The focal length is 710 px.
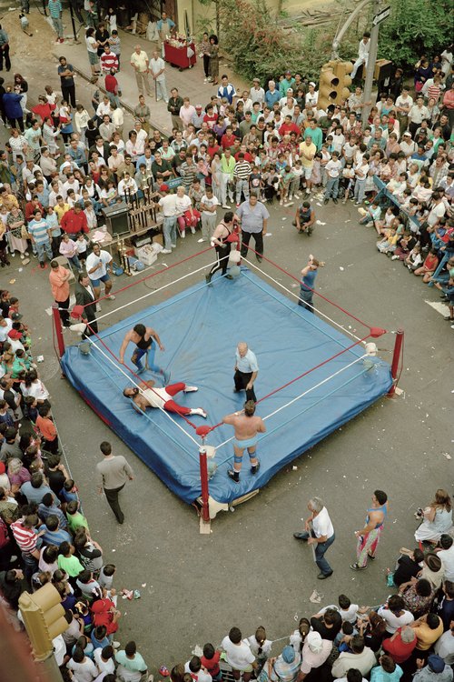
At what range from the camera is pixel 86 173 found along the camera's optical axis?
53.6 ft

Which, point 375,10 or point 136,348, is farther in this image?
point 375,10

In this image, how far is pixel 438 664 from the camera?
6.82 metres

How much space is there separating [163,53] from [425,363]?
558 inches

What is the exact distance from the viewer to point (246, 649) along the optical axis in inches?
288

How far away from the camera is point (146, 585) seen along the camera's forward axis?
8.97m

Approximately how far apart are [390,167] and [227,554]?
31.3 ft

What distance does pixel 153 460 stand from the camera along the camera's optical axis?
33.5 feet

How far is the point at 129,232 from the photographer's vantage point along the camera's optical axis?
14.1 m

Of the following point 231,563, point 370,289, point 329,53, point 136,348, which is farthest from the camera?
point 329,53

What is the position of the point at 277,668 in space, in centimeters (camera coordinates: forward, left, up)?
(730, -52, -338)

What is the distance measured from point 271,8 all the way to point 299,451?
54.3ft

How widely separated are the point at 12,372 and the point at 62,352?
4.73 feet

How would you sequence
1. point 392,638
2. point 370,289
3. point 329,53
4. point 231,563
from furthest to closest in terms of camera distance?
point 329,53
point 370,289
point 231,563
point 392,638

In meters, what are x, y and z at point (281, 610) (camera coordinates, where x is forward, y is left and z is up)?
(8.69, -0.66, -3.31)

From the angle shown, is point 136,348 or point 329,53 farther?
point 329,53

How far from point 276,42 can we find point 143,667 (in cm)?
1775

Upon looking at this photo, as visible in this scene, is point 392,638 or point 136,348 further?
point 136,348

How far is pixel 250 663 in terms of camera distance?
24.3 ft

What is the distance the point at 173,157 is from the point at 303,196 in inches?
122

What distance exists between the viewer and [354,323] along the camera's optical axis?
12.9 meters

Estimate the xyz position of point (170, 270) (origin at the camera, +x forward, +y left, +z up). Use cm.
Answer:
(1428, 115, 142)

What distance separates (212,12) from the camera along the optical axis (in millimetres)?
21109
